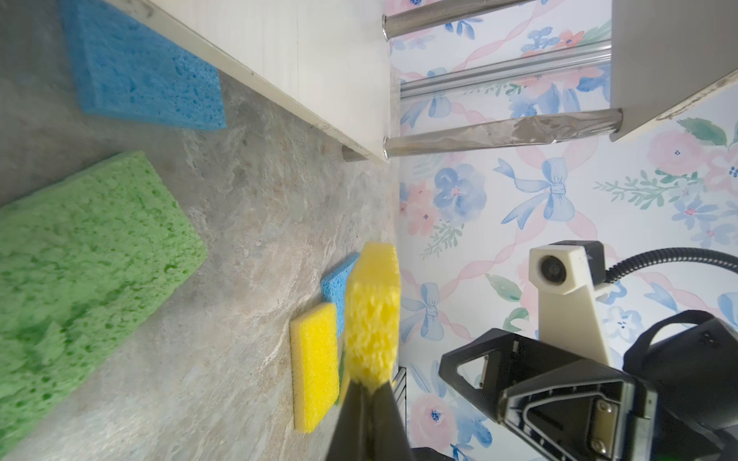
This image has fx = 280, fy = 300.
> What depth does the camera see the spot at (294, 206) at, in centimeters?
30.5 cm
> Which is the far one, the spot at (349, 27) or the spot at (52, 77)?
the spot at (349, 27)
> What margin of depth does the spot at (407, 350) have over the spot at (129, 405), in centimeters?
60.6 cm
